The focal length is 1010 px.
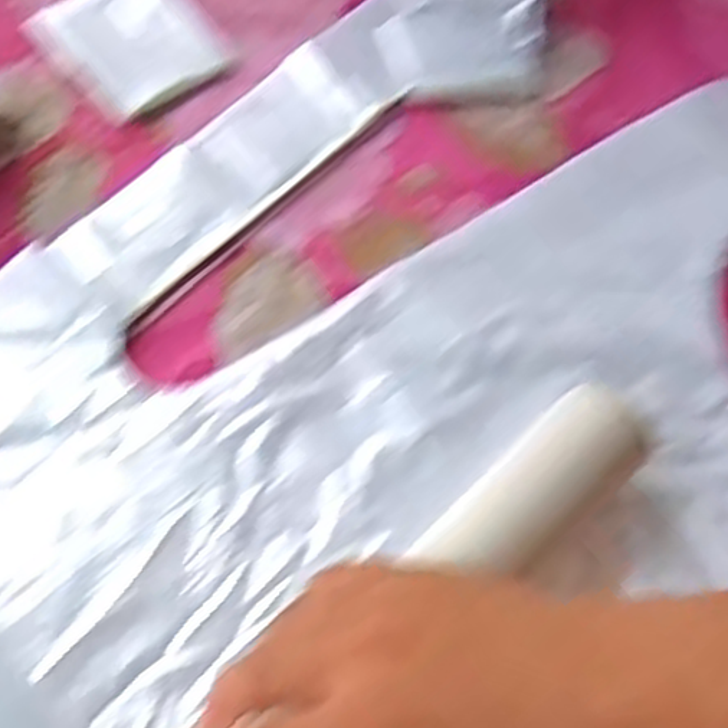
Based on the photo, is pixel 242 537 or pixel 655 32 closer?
pixel 242 537

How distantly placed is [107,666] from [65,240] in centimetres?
18.5

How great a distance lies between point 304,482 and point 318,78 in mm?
204

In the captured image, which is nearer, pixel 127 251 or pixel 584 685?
pixel 584 685

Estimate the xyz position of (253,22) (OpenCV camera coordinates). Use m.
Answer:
(-0.055, -0.169, 0.505)

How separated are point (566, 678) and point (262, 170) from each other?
0.273m

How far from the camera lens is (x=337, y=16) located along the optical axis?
51.6cm

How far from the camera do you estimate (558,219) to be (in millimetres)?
442

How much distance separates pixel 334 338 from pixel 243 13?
19.3cm

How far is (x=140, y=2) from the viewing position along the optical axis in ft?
1.655

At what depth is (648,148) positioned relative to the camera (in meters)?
0.470

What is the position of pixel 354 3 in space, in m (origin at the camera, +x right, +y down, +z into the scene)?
(-0.005, -0.184, 0.523)

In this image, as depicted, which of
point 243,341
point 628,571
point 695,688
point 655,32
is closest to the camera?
point 695,688

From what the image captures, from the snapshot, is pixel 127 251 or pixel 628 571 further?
pixel 127 251

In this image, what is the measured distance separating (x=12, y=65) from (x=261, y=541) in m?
0.273

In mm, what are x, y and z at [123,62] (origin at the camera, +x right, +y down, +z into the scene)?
(-116, -144, 487)

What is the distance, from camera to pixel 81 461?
1.277 feet

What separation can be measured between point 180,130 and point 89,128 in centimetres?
4.2

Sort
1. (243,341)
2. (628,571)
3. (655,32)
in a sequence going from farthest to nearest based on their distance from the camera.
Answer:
1. (655,32)
2. (243,341)
3. (628,571)

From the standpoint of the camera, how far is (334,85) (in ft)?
1.583

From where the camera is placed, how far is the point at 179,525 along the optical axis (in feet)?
1.246

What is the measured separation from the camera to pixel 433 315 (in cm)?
41.9

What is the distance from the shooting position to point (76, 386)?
0.402m
